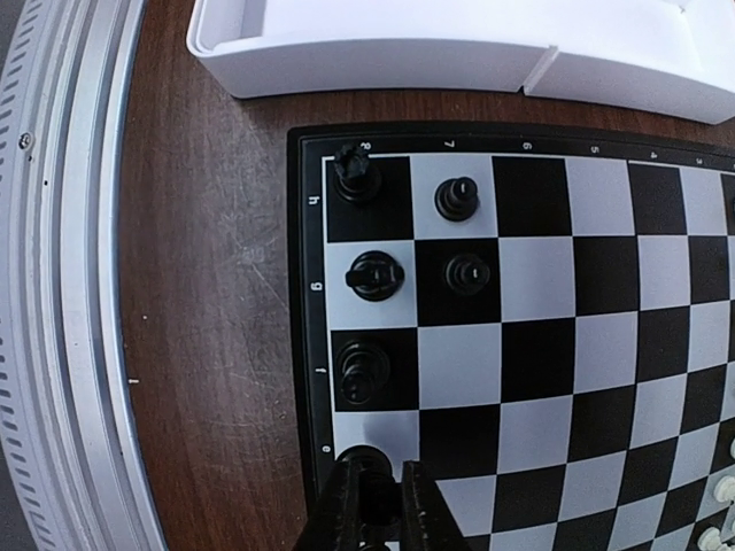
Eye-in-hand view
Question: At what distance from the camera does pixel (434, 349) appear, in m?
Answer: About 0.14 m

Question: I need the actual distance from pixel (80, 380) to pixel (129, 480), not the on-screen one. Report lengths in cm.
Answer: About 6 cm

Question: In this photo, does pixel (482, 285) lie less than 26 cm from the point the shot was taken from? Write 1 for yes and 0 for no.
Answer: 1

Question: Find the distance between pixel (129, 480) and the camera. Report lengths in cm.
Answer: About 16 cm

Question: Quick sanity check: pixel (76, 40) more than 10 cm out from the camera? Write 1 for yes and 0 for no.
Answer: 1

